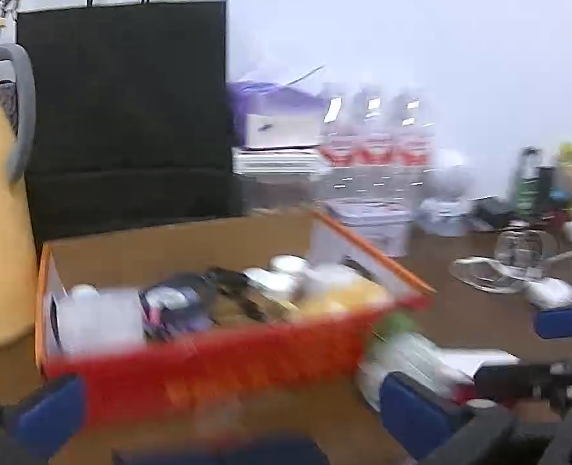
**Question:** which one is more distant the surface at (571, 237) or the surface at (14, 370)
**Answer:** the surface at (571, 237)

**Question:** Which of the surface at (340, 369) or the surface at (278, 432) is the shorter distance from the camera?
**Answer:** the surface at (278, 432)

**Question:** 40 centimetres: is the surface at (101, 249) farther than that from the camera?
**Answer:** yes

